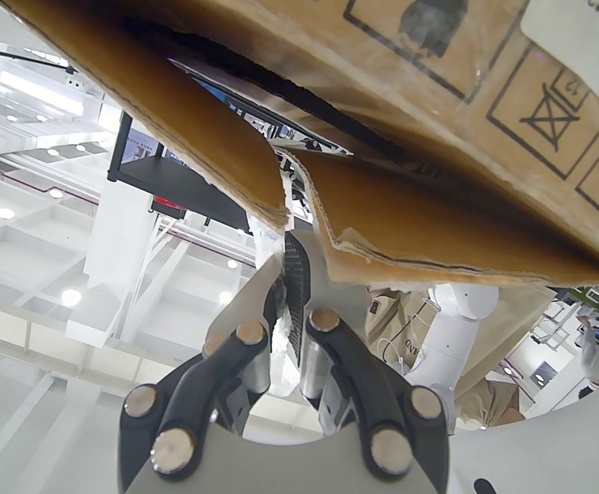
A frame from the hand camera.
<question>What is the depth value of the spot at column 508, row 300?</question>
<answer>Roughly 0.769 meters</answer>
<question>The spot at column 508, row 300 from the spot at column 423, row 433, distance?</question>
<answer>Roughly 0.876 meters</answer>
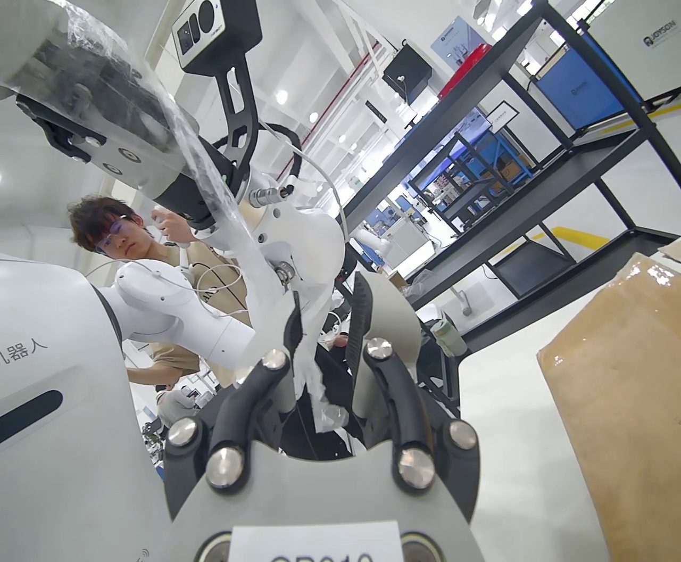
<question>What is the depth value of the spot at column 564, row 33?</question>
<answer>Roughly 0.428 meters</answer>
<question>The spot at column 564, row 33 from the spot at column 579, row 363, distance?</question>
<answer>Roughly 0.653 meters</answer>
